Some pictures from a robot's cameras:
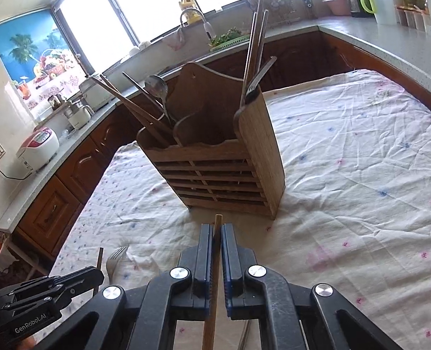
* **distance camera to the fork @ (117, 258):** 29cm
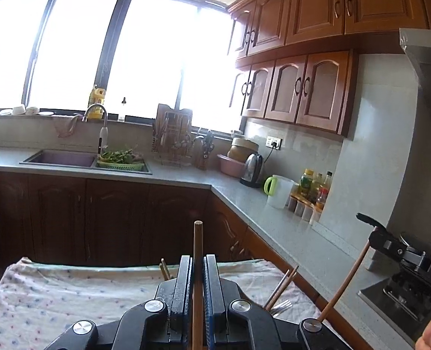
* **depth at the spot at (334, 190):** 97cm
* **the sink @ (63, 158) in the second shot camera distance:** 136cm
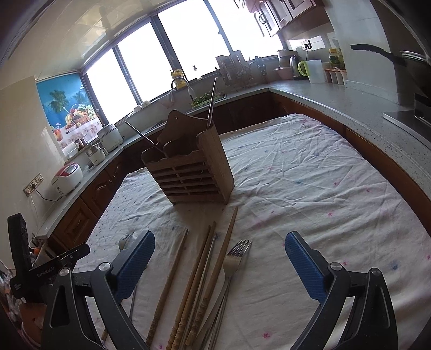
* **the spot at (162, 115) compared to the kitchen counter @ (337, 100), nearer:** the kitchen counter @ (337, 100)
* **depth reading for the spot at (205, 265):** 22cm
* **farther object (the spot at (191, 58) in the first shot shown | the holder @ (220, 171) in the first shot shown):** the spot at (191, 58) in the first shot shown
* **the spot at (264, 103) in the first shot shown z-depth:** 22cm
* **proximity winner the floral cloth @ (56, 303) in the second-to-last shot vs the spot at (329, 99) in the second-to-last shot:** the floral cloth @ (56, 303) in the second-to-last shot
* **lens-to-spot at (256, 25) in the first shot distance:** 17cm
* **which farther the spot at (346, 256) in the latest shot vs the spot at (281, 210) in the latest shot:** the spot at (281, 210) in the latest shot
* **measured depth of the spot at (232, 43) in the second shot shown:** 170cm
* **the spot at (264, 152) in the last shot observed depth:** 41cm
